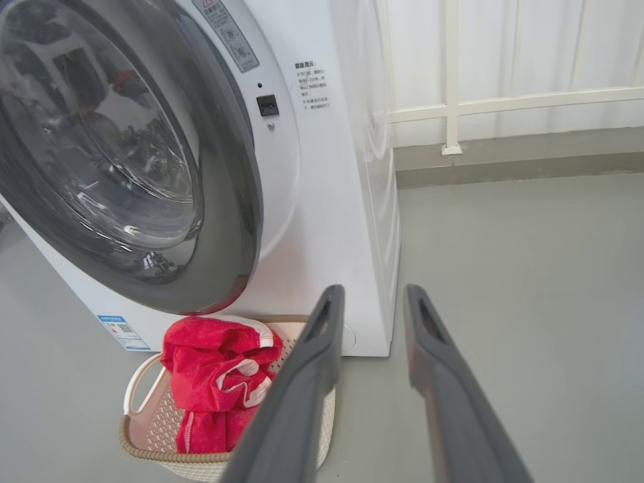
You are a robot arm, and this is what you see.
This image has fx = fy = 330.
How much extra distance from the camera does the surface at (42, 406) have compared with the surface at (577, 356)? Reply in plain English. The surface at (42, 406) sits deeper in the scene than the surface at (577, 356), by 22.1 centimeters.
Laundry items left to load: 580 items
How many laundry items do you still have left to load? I have 580 items left to load.
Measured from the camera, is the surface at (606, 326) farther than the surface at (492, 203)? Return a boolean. False
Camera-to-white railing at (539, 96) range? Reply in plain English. The white railing at (539, 96) lies at roughly 100.8 centimeters from the camera.
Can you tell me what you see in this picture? I see a white front-loading washing machine with its round door open, a basket holding red fabric below it, and my two gripper fingers in front.
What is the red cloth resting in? The red cloth is in a woven-look basket with a handle.
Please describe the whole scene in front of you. A white front-loading washing machine stands on a smooth grey floor with its dark-rimmed round door open. A light basket with red fabric in it sits on the floor by the machine, and a white railing runs along a low ledge at the back. My two grey gripper fingers reach in from the bottom of the view.
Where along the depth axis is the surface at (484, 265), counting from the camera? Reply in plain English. Relative to the camera, the surface at (484, 265) sits at a depth of 73.0 centimeters.
